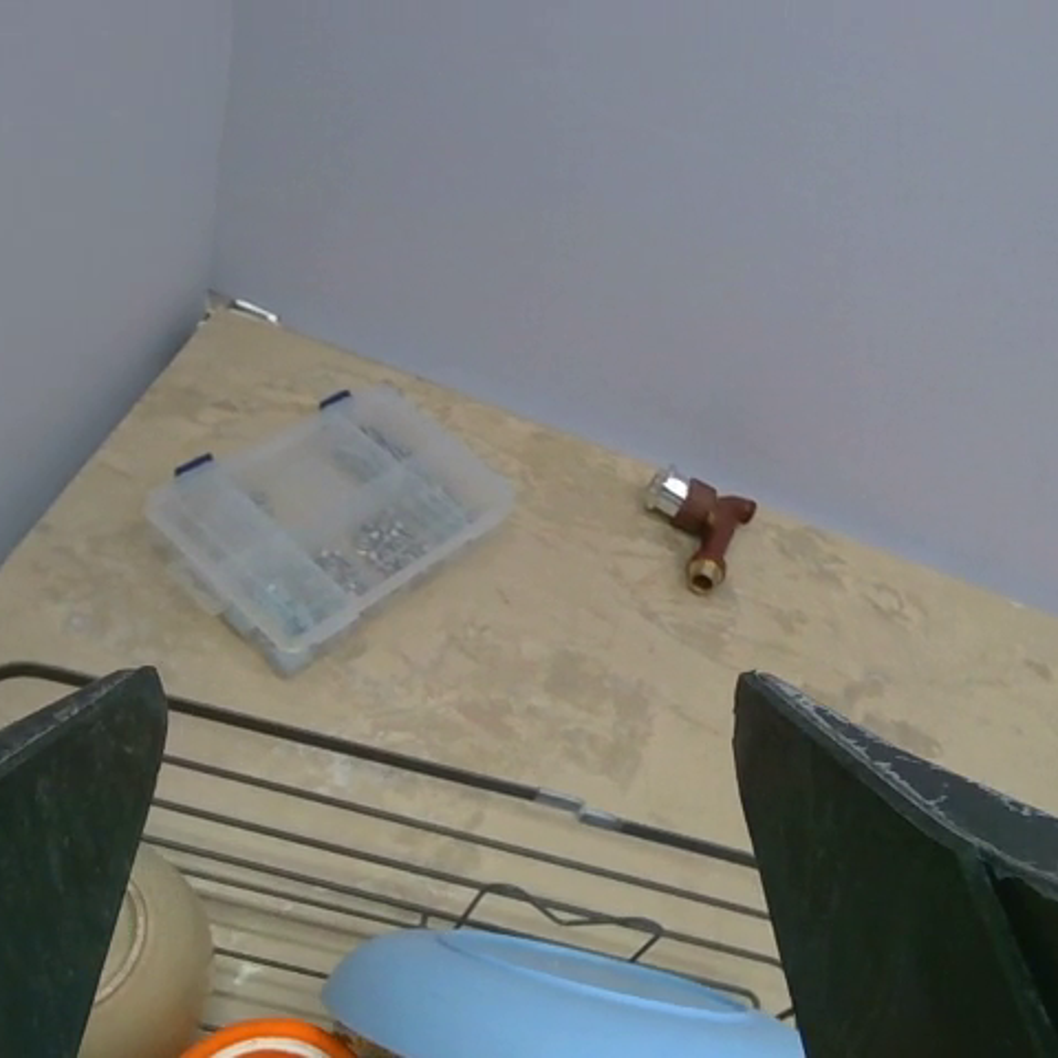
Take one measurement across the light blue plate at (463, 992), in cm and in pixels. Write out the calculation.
Real size ≈ 13.4 cm
Opposite edges: (325, 994), (721, 994)
Size in the image = 721 - 325 = 396 px
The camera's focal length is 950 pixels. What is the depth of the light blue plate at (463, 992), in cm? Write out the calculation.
Distance from the camera = focal length · real size / size in the image = 950 · 13.4 / 396 = 32.1 cm
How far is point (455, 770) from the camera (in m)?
0.536
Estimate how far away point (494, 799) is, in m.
0.532
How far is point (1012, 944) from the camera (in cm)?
7.0
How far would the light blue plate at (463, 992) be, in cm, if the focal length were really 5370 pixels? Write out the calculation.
Distance from the camera = focal length · real size / size in the image = 5370 · 13.4 / 396 = 181.7 cm
